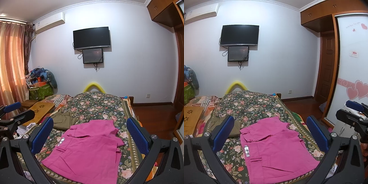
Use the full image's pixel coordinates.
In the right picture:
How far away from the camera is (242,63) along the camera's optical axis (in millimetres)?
1533

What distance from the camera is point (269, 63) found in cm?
174.7

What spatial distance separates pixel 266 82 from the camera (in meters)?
1.865

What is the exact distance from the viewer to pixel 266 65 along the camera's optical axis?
173.3 cm

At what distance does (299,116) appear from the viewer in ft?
2.485

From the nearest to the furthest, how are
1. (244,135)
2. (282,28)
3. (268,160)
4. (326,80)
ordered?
(268,160) → (244,135) → (282,28) → (326,80)

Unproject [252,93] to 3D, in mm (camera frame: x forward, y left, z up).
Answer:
(997, 282, -21)

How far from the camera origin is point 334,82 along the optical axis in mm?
1180

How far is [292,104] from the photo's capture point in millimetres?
2142

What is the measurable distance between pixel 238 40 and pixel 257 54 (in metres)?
0.479

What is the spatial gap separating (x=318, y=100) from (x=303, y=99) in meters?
0.447

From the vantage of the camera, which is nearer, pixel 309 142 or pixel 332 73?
pixel 309 142

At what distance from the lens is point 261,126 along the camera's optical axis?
50.2 cm

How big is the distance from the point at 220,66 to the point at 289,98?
70.98 inches

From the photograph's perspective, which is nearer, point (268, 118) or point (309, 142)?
point (309, 142)

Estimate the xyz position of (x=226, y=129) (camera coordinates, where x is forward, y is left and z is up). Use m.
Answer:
(0.082, 0.057, -0.044)

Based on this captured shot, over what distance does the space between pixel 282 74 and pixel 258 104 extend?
1.273m
